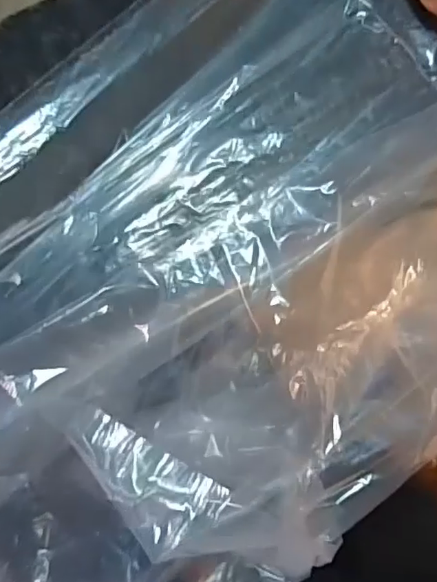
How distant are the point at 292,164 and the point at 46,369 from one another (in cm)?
17.5

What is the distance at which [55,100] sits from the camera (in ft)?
0.952

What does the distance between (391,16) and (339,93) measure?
54 mm

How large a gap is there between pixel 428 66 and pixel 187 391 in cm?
26.1

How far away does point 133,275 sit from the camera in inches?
12.06

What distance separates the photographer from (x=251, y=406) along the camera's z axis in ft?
1.329

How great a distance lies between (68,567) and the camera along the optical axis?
1.480 feet

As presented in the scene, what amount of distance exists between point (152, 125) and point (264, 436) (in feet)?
0.762

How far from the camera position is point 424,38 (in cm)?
29.6

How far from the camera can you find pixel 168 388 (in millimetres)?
388

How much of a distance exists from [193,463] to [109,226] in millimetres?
182

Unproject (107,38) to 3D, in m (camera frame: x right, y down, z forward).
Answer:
(-0.057, -0.133, 0.293)

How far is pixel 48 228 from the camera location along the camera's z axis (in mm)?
314

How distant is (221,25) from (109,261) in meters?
0.146

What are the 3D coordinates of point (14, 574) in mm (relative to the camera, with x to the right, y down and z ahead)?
(-156, 221, 439)

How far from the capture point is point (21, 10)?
13.40 inches

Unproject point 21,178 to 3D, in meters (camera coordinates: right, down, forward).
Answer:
(-0.101, -0.059, 0.297)

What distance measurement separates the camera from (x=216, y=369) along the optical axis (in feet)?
1.321
